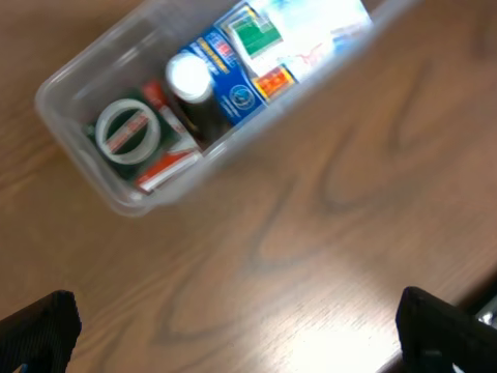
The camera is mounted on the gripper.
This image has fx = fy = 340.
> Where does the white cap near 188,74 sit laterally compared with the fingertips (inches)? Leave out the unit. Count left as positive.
1.1
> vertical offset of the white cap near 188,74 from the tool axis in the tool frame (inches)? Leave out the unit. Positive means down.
-1.5
